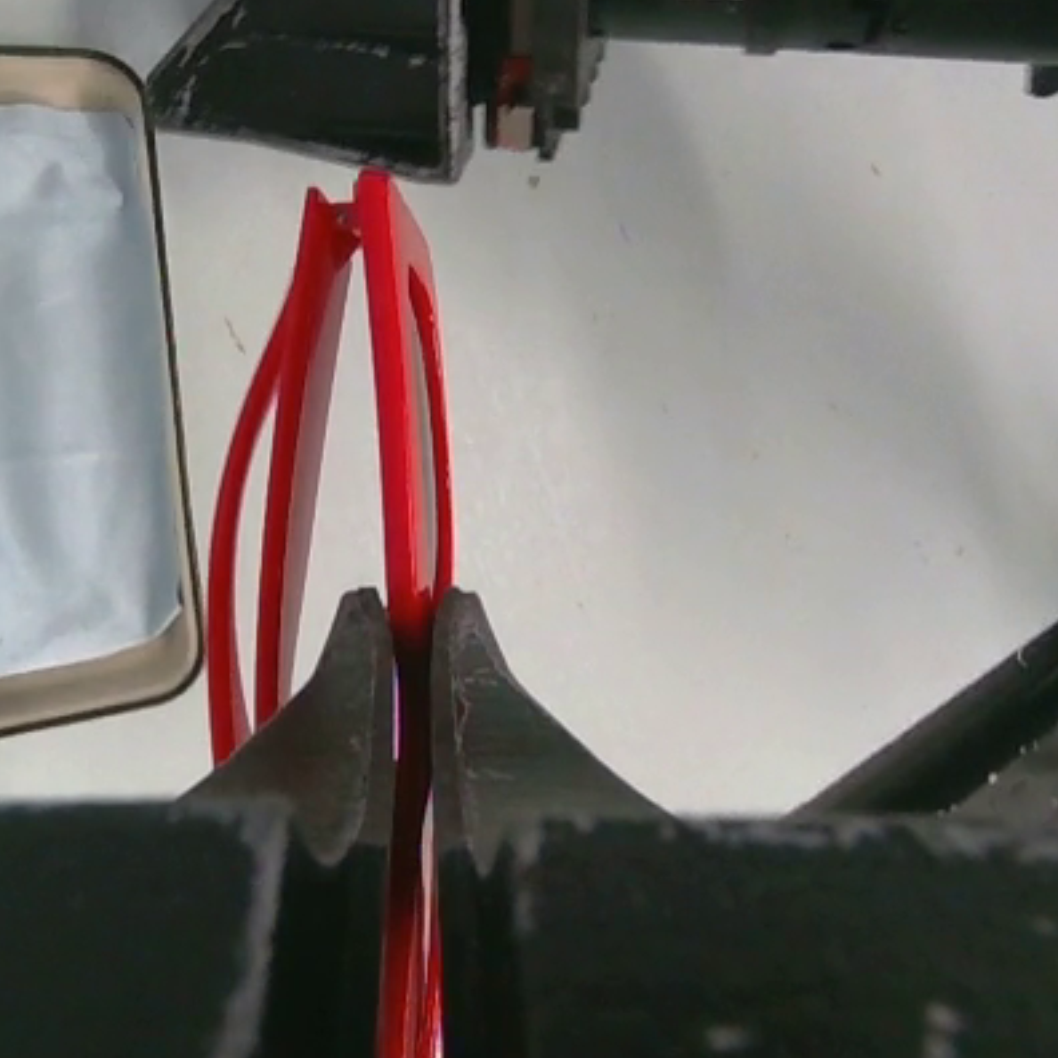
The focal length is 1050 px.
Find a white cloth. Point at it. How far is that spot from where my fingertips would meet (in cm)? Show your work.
Where the fingertips would meet: pixel (418, 592), depth ≈ 14.9 cm
White cloth: pixel (28, 217), depth ≈ 25.5 cm
Forward = object depth − fingertip depth = 25.5 − 14.9 = 10.6 cm
Right of the fingertips ≈ -9.7 cm
Down from the fingertips ≈ -7.9 cm
Total distance = √(forward² + right² + down²) = √(10.6² + (-9.7)² + (-7.9)²) = 16.4 cm
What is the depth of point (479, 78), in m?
0.211
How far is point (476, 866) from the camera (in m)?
0.043
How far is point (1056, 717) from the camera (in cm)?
44.6
